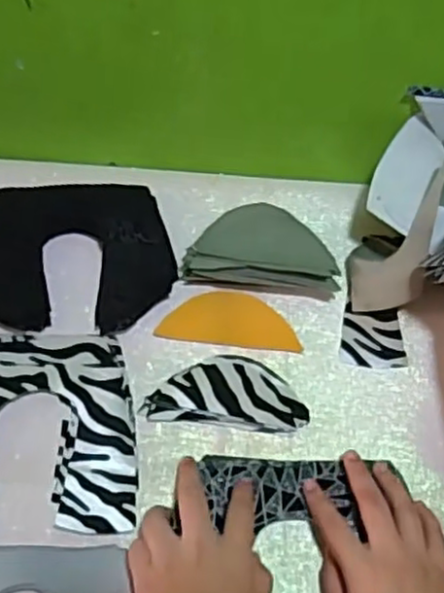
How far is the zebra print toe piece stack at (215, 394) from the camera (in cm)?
53.6
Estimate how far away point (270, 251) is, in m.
0.557
